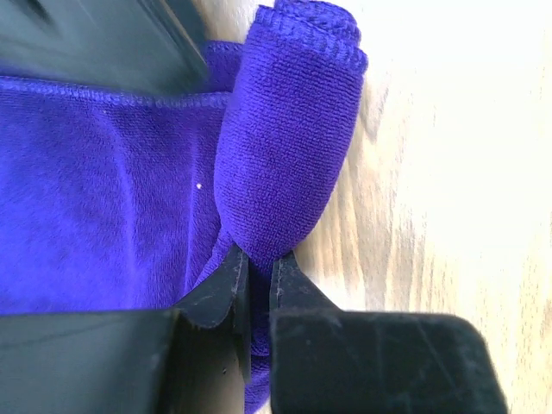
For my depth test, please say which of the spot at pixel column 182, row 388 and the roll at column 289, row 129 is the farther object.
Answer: The roll at column 289, row 129
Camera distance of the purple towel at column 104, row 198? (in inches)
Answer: Approx. 6.3 in
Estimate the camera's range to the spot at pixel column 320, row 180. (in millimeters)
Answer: Approx. 118 mm
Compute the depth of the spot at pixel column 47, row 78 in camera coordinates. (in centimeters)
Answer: Approx. 14.4 cm
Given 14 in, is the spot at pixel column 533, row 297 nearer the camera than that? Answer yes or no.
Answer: Yes
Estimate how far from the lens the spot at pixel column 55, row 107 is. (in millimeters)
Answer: Approx. 152 mm
